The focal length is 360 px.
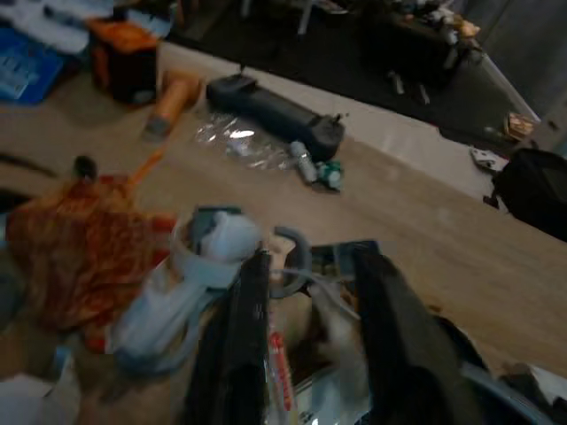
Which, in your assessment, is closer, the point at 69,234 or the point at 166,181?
the point at 69,234

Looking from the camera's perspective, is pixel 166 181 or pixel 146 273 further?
pixel 166 181

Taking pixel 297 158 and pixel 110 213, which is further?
pixel 297 158

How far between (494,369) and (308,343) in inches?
7.85

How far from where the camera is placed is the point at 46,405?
21.4 centimetres

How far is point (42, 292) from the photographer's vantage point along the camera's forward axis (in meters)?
0.255

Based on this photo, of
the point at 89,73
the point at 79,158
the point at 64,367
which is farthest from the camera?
the point at 89,73

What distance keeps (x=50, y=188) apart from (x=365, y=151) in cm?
40.8

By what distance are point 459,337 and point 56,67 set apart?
0.511 metres

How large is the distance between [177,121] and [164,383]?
332mm

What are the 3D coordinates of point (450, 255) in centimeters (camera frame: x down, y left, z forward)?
(5.6, -20.4, 44.2)

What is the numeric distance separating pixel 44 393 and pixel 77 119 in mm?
327

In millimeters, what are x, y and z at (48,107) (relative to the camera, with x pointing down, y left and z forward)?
(-124, 285, 437)

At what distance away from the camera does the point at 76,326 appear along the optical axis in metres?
0.268

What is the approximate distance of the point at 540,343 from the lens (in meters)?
0.383

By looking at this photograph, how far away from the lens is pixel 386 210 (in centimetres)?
47.0

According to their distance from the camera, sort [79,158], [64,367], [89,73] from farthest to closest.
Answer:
[89,73] > [79,158] > [64,367]

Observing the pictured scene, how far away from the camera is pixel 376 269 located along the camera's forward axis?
0.090 m

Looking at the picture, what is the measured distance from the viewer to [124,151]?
0.418 metres

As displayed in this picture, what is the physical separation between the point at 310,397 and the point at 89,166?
1.024 feet

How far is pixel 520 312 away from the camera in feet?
1.332

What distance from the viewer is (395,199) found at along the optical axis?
1.609 ft

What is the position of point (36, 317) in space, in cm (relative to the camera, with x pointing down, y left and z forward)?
(7.7, 17.5, 25.6)
